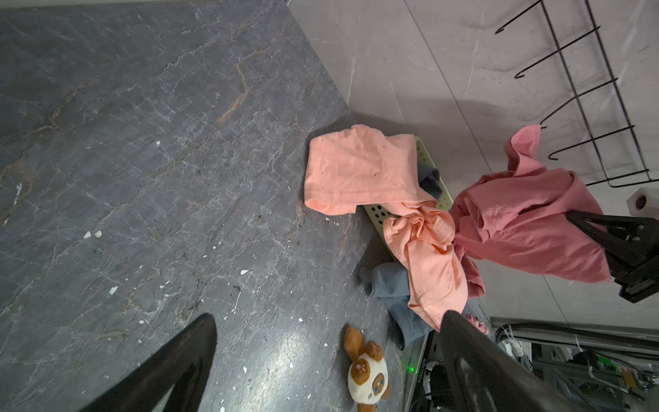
* **the slate blue-grey t-shirt @ 392,288 forward separation from the jaw tips along the approach axis (centimetres):** 21.1
* **the coral-red cotton t-shirt @ 528,228 left or right of hand:** right
* **gripper advance to level with the coral-red cotton t-shirt @ 528,228 (centimetres):** 20.5
